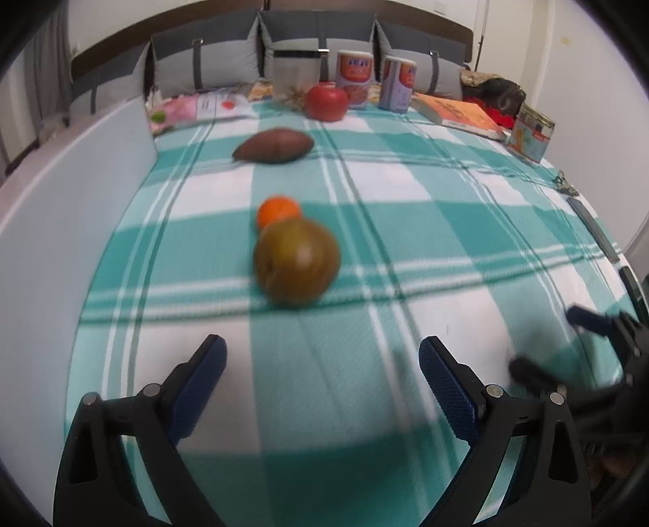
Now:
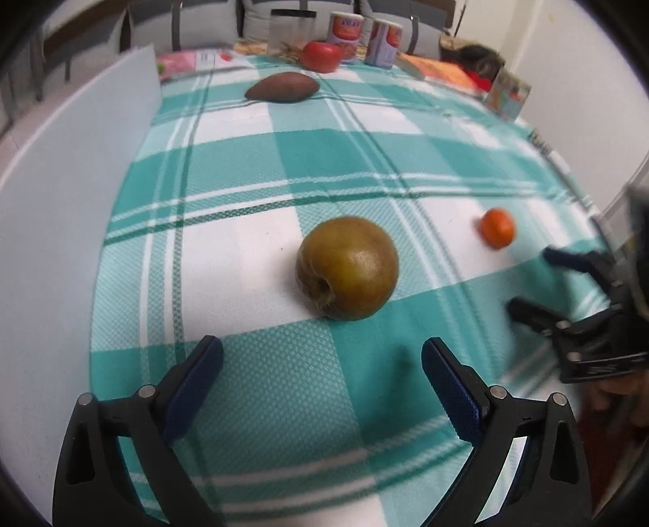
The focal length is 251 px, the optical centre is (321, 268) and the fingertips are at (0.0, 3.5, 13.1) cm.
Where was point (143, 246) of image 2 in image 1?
[107, 340]
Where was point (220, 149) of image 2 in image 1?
[191, 228]
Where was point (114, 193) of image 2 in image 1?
[93, 264]
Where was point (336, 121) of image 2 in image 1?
[327, 190]
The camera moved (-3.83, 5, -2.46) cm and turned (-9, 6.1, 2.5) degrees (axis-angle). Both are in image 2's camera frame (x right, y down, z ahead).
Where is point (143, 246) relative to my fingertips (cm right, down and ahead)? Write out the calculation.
Match in image 1: (107, 340)
Lens distortion: too large to triangulate
Depth ≈ 13.5 cm
Right of the camera ≈ -11.7 cm
Down from the camera ≈ -1.5 cm
From the fingertips = (right, down, depth) - fingertips = (-11.7, -1.5, 13.5) - (0.0, 3.5, 13.1) = (-11.7, -5.0, 0.4) cm
Would the fingertips close on that exact spot? no
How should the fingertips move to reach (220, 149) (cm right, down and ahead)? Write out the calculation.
Match in image 1: (191, 228)
Lens distortion: noticeable, but triangulation still works here
With the camera's turn undone = (191, 228) rotated by (9, -6.1, -2.5) degrees = (146, 189)
Disparity in x = 146 - 220 = -74 px
Pixels from centre = 146 - 321 = -175 px
Depth = (focal length * move right - pixels from centre * move ahead) / disparity = (251 * (-3.83) - (-175) * (-2.46)) / (-74) = (-961.33 - 430.5) / (-74) = -1391.83 / (-74) = 18.8 cm
Right of the camera ≈ -8.8 cm
Down from the camera ≈ -10.3 cm
From the fingertips = (right, down, depth) - fingertips = (-8.8, -10.3, 18.8) - (0.0, 3.5, 13.1) = (-8.8, -13.8, 5.7) cm
Would the fingertips close on that exact spot? no
